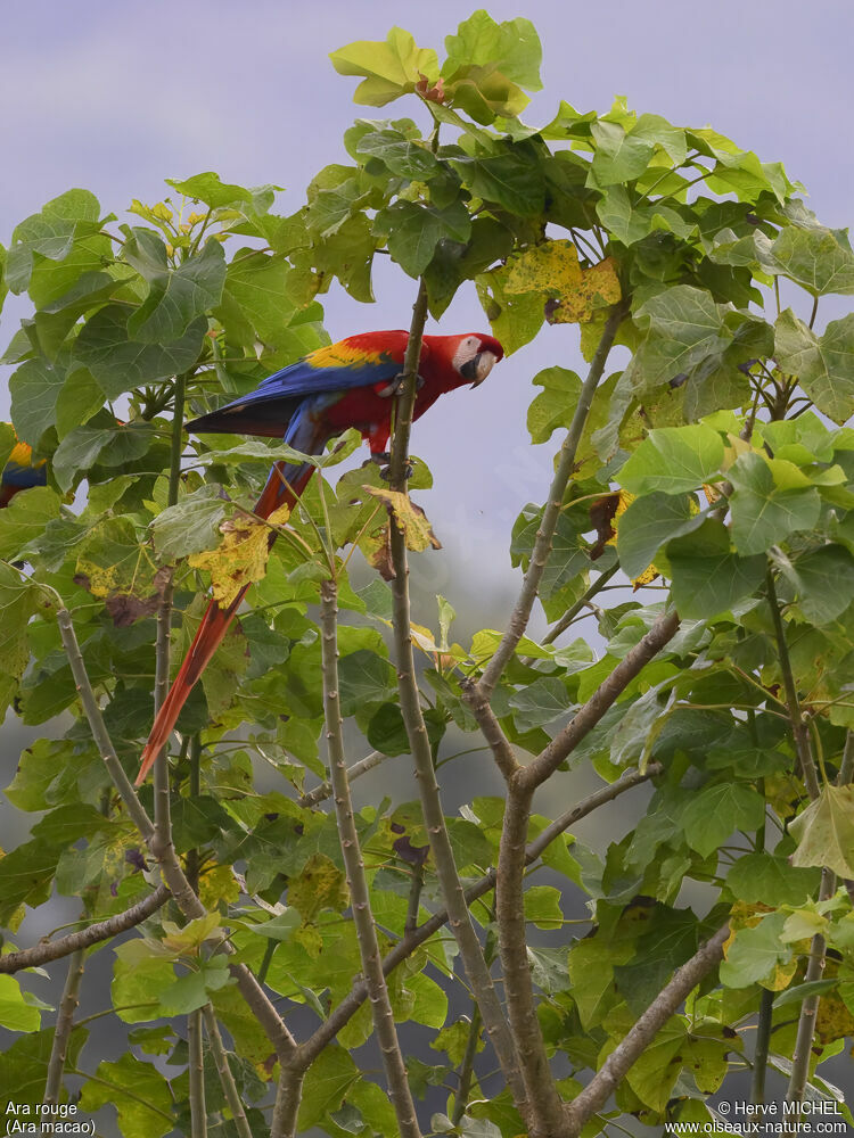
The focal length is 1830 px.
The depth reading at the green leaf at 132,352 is 8.1 ft.
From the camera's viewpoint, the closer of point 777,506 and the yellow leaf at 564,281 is point 777,506.
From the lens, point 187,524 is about 6.8 ft away.
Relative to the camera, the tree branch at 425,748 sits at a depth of 7.5 ft.
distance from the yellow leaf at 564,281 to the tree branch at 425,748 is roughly 2.0 ft
